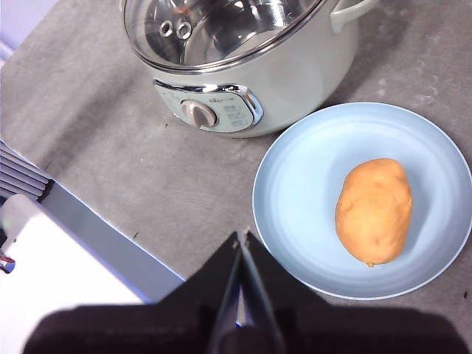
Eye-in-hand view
Question: Which is further into the scene, the potato or the knob at [200, 116]?
Answer: the knob

Question: Bigger in real life: the potato or the knob at [200, 116]?
Answer: the potato

